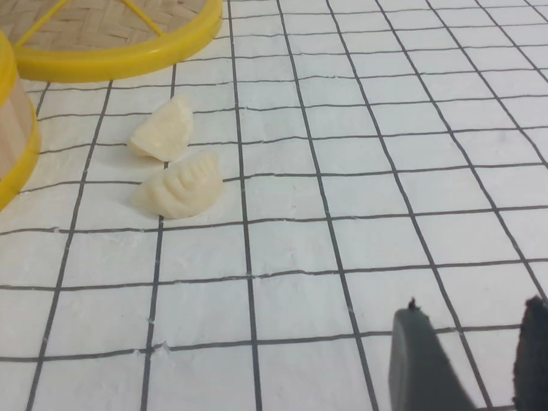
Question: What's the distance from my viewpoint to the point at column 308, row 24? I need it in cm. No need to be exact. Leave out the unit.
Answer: 51

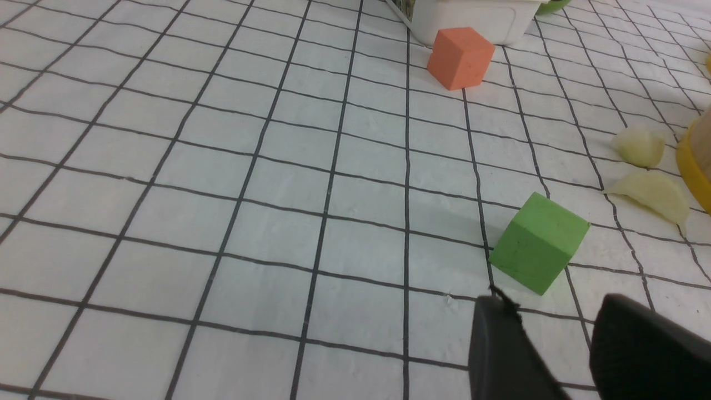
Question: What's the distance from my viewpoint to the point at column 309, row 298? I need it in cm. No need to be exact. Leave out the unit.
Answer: 25

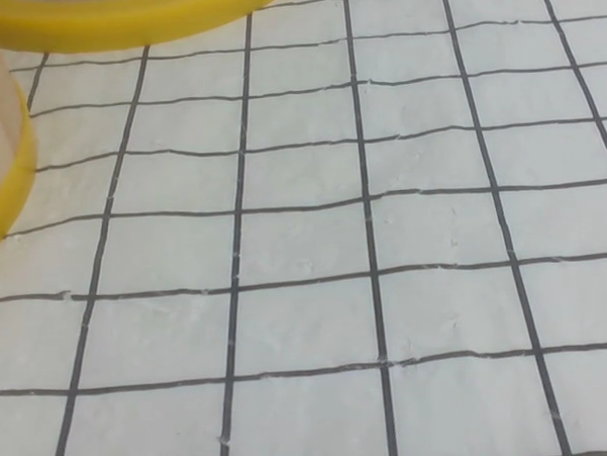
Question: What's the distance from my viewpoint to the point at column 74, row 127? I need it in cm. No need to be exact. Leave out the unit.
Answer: 40

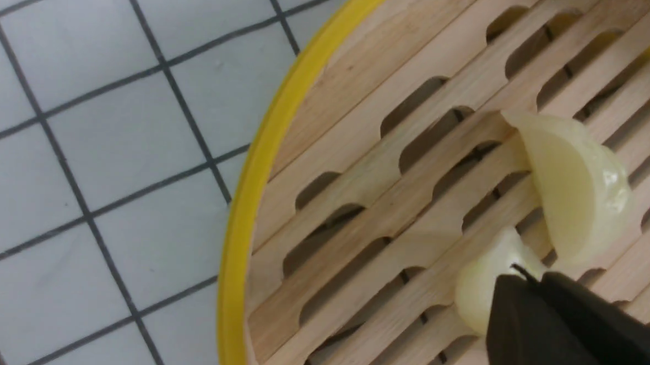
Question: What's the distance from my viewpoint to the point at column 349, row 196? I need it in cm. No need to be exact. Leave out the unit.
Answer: 15

